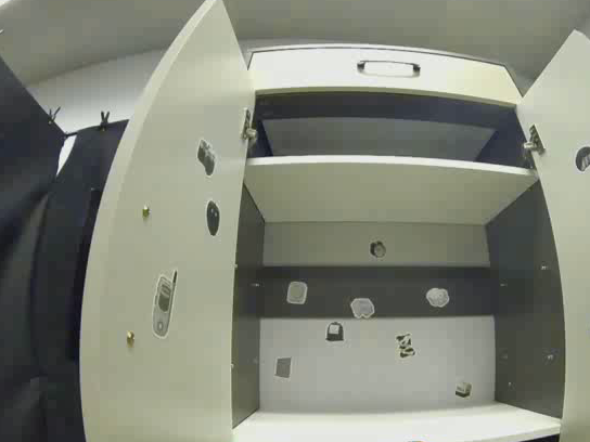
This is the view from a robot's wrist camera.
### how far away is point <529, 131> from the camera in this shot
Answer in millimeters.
approx. 512mm

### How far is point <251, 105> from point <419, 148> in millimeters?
approx. 410mm

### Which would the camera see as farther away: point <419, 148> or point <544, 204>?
point <419, 148>

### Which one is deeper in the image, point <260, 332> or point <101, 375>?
point <260, 332>

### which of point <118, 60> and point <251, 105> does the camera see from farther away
point <118, 60>

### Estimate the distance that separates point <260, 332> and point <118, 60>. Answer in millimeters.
approx. 1874mm

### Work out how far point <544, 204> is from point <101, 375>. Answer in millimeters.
approx. 638mm

